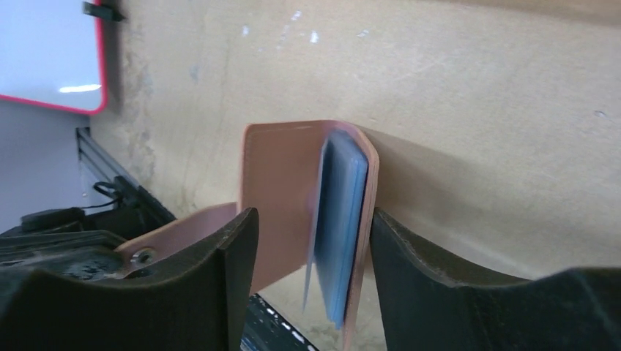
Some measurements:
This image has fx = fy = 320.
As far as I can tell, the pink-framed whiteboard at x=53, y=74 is 39 cm from the camera.
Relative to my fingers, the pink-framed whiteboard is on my left.
